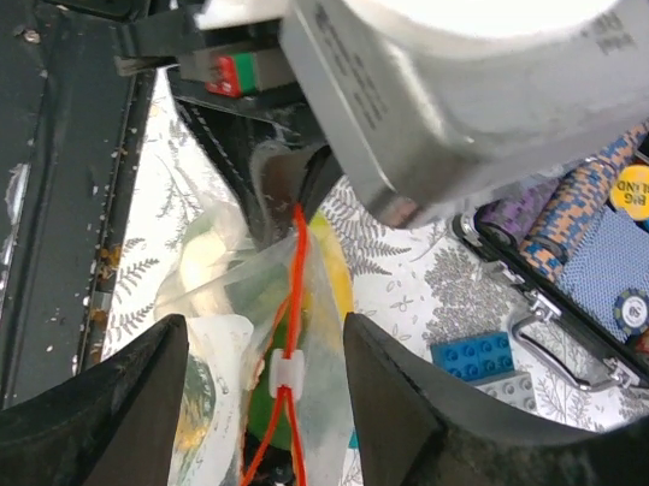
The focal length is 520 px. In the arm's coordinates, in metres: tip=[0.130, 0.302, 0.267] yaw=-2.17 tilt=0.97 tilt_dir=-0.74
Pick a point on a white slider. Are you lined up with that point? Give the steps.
White slider: pixel (287, 375)
Spot straight below the gripper: (235, 316)
Offset right in the picture: about 0.011 m
Offset up in the picture: about -0.018 m
Picture right, in the arm's axes = (cos(yaw), sin(yaw)) = (cos(-2.17), sin(-2.17)) = (-0.564, -0.826)
Picture up, in the arm's axes = (-sin(yaw), cos(yaw)) = (0.826, -0.564)
Move = offset right * picture right + offset up * picture up = 0.011 * (-0.564, -0.826) + (-0.018) * (0.826, -0.564) = (-0.021, 0.001) m
Target = tip + move = (0.130, 0.302) + (-0.021, 0.001) = (0.109, 0.303) m
Distance to move = sqrt((-0.021)^2 + 0.001^2) = 0.021 m
Lined up (within 0.02 m)? 0.021 >= 0.02, so no
